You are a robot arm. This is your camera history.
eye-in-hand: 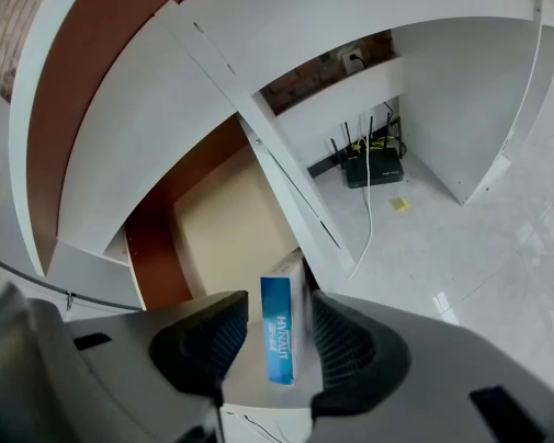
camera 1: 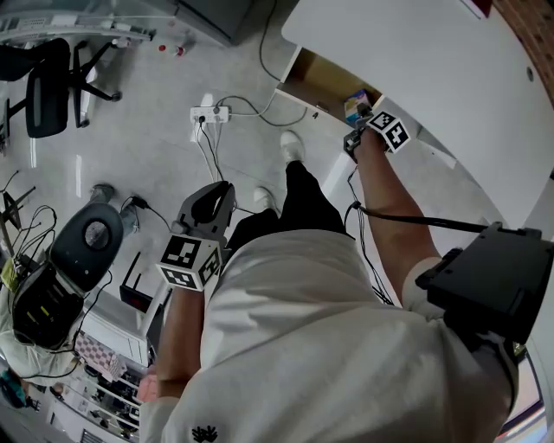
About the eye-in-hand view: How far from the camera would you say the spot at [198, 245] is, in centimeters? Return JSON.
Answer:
{"result_cm": 32.0}
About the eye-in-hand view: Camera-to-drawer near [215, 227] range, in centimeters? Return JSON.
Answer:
{"result_cm": 30.9}
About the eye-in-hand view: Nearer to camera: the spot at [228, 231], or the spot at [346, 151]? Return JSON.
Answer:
{"result": "spot at [228, 231]"}
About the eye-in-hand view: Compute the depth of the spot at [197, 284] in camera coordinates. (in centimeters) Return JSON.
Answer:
{"result_cm": 31.9}
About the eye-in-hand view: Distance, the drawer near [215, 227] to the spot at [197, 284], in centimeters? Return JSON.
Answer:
{"result_cm": 13.0}
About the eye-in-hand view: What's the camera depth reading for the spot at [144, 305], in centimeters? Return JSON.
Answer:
{"result_cm": 22.2}
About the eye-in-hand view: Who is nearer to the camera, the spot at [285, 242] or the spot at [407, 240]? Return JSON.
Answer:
{"result": "spot at [285, 242]"}
